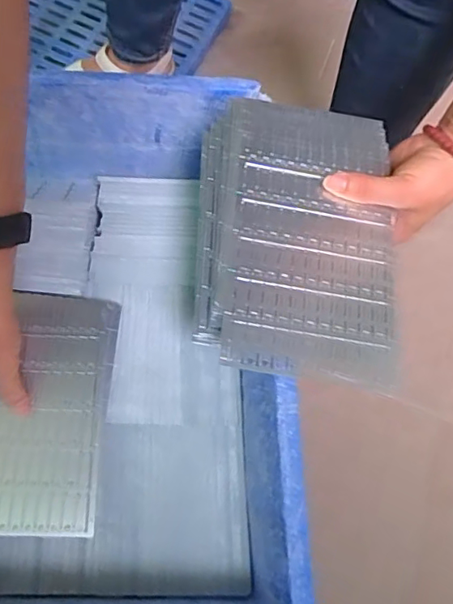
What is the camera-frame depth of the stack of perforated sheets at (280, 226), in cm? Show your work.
Opposite edges: (293, 106), (293, 375)
Real span parallel to the image plane ≈ 20.9 cm
Apparent span = 375 - 106 = 269 px
Focal length ≈ 520 px
Distance from the camera = focal length · real span / apparent span = 520 · 20.9 / 269 = 40.4 cm
